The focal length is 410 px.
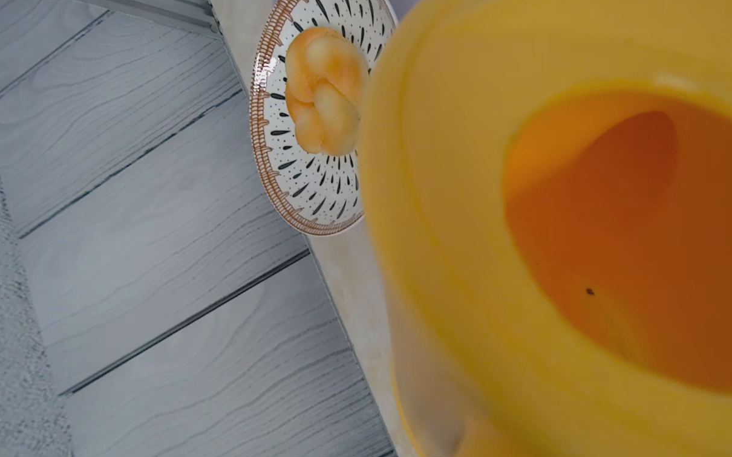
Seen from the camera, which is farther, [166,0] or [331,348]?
[166,0]

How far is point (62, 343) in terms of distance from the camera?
0.320 meters

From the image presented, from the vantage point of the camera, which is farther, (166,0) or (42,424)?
(166,0)

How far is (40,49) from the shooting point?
434 mm

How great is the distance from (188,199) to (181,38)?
9.23 inches

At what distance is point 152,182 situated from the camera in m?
0.424

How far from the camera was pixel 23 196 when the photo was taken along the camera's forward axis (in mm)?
360

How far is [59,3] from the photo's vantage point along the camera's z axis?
471mm

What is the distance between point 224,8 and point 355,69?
0.910ft

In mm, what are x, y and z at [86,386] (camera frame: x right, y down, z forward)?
(-210, 113, 316)

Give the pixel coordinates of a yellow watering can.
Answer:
[677, 236]

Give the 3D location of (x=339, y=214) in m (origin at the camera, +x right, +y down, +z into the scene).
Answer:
(-0.021, -0.010, 0.351)

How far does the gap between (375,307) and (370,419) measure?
14.4 cm

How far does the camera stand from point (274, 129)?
407 millimetres

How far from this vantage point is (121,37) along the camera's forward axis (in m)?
0.492

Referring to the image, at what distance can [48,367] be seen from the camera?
0.308m

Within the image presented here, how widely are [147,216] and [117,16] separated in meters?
0.258

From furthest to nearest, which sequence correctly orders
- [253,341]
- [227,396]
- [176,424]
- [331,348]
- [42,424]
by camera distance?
[331,348] → [253,341] → [227,396] → [176,424] → [42,424]
